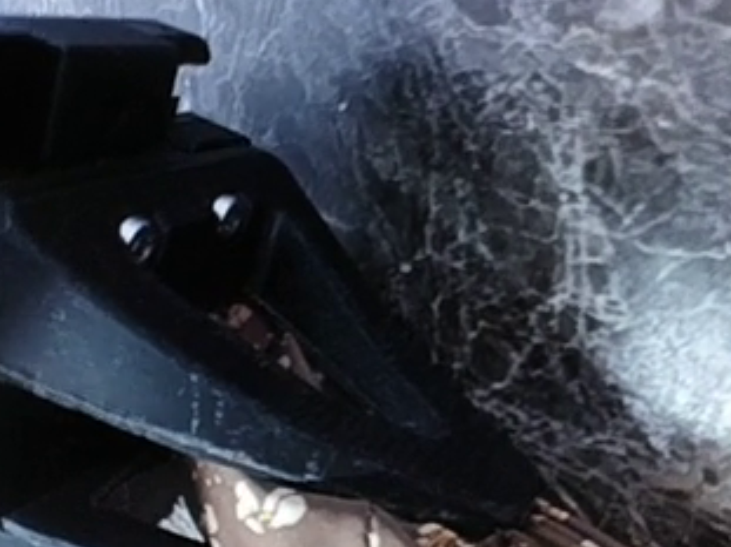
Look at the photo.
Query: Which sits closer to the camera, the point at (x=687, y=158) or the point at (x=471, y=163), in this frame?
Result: point at (x=687, y=158)
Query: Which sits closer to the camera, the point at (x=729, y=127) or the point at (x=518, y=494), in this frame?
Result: point at (x=729, y=127)
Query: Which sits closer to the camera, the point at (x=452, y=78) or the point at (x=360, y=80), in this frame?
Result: point at (x=452, y=78)
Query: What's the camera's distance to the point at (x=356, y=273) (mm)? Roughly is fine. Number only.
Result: 128
